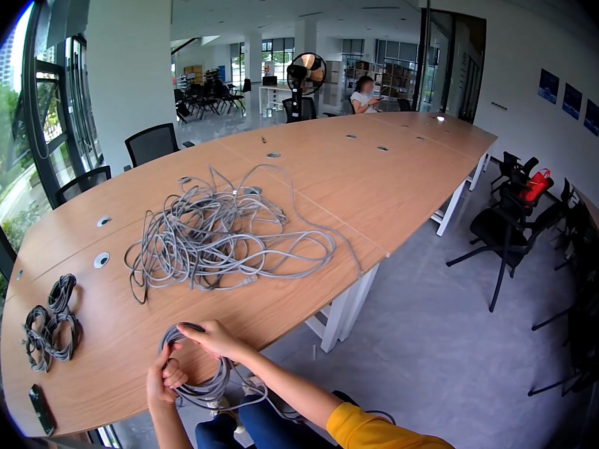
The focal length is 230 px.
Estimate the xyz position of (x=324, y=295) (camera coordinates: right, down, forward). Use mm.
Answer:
(54, 153, 477)

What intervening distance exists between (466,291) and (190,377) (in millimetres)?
1779

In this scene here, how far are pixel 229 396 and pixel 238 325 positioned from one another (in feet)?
2.267

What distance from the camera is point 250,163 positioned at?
1.017 m

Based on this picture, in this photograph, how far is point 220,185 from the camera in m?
0.772

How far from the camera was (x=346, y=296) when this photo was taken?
2.464ft

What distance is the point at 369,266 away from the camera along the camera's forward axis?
0.550 metres

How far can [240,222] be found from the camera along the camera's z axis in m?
0.631

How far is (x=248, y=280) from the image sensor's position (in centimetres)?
49.4

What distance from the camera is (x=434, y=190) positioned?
877mm

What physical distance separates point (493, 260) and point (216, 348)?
7.764 feet

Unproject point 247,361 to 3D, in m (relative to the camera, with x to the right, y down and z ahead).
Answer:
(-0.085, 0.220, 0.319)

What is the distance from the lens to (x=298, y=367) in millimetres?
922

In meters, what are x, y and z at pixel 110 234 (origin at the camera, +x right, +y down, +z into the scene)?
(-0.645, 0.032, 0.593)

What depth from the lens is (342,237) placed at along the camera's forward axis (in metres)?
0.613

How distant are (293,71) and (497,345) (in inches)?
101.50

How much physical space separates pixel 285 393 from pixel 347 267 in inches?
12.61
